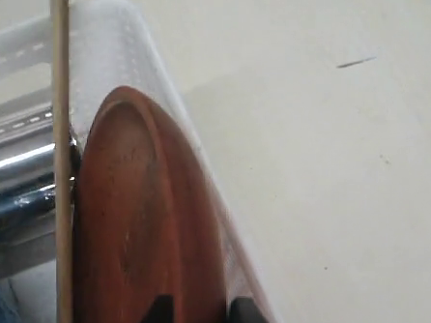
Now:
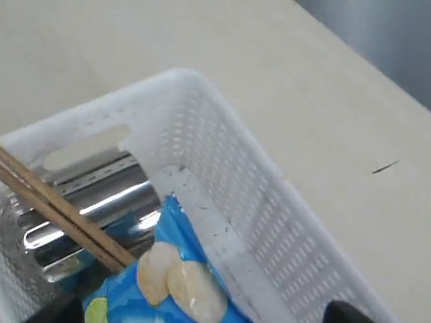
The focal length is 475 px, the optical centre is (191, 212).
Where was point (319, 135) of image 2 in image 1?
[291, 22]
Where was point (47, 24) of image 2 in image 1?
out of view
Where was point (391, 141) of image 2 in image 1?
[374, 40]
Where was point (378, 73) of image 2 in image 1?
out of view
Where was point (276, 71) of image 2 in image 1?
out of view
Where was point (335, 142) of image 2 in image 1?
[308, 32]
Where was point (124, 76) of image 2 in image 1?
out of view
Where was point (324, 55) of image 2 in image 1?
out of view
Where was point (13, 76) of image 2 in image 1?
out of view
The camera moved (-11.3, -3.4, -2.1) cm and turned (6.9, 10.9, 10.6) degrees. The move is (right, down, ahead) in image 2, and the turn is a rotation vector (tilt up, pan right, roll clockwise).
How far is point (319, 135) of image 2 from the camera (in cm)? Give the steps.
Match in image 1: (291, 22)
Lens distortion: small
Without the rotation = (291, 22) rotated by (-6.9, -10.9, -10.6) degrees = (168, 82)
Shift in x = 168 − 319 = -151 px
Pixels from centre = 168 − 191 = -23 px
Depth = (focal length × move right − pixels from centre × move ahead) / shift = (475 × (-11.3) − (-23) × (-2.1)) / (-151) = (-5367.5 − 48.3) / (-151) = -5415.8 / (-151) = 35.9 cm
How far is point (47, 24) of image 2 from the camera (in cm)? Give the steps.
Match in image 1: out of view, so can't triangulate
Depth by eye ≈ 38.7 cm
